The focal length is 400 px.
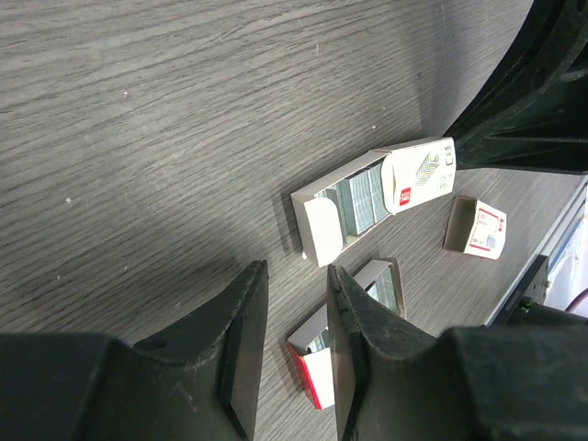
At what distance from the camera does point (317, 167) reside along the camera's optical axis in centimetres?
17.0

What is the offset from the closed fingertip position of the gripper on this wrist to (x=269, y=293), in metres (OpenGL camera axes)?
(-0.010, -0.011, -0.014)

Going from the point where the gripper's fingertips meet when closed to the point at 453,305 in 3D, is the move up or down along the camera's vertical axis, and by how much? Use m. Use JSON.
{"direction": "down", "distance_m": 0.047}

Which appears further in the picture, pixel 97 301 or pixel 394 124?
pixel 394 124

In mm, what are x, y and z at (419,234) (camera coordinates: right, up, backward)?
(78, -9, -244)

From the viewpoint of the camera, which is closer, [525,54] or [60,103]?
[60,103]

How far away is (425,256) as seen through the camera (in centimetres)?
25.6

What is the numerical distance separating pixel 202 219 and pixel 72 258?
0.135 ft

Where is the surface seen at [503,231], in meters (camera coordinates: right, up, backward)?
(0.163, -0.009, -0.303)

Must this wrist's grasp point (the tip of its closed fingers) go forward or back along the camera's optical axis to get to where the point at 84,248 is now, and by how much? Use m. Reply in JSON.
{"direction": "back", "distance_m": 0.039}

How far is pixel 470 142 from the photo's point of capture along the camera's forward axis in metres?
0.208

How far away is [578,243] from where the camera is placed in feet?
1.970

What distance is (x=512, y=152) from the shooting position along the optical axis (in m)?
0.209

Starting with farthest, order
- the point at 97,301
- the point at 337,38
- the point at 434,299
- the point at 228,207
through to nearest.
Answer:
1. the point at 434,299
2. the point at 337,38
3. the point at 228,207
4. the point at 97,301

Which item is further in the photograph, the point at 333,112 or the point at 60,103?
the point at 333,112

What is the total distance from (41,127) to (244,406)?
0.084 m

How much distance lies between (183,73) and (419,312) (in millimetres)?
214

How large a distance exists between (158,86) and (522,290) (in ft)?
1.387

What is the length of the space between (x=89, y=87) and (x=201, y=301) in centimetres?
7.6

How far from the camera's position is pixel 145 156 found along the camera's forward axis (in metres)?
0.118

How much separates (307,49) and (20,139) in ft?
0.336

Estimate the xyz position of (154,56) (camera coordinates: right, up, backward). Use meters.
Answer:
(-0.040, 0.047, -0.114)

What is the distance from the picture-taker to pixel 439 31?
21.7 cm

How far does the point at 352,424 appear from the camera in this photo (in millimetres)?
77

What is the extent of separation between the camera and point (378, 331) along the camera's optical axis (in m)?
0.081

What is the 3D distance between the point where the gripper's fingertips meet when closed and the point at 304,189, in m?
0.033

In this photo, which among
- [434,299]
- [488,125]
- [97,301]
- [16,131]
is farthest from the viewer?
[434,299]
